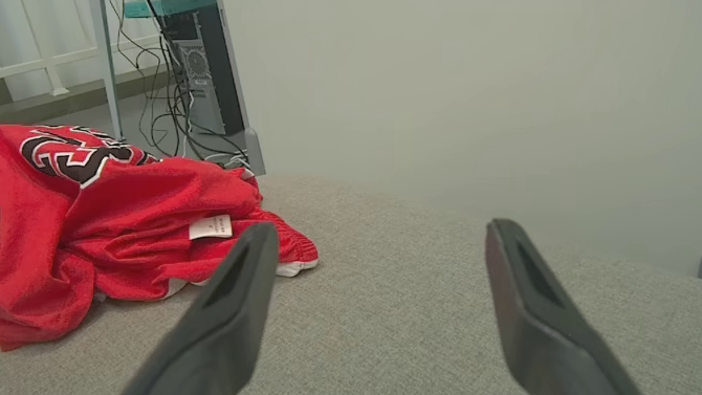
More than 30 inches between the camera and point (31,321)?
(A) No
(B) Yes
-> A
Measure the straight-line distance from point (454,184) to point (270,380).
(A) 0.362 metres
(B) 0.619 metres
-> B
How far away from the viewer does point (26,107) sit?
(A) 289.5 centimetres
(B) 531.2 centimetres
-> A
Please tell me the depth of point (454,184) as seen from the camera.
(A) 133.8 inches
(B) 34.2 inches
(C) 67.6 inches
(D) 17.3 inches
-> B
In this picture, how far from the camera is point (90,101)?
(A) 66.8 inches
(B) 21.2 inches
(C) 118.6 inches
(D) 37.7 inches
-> C
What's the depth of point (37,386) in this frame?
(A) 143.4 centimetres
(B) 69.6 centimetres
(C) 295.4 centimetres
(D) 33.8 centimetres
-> D
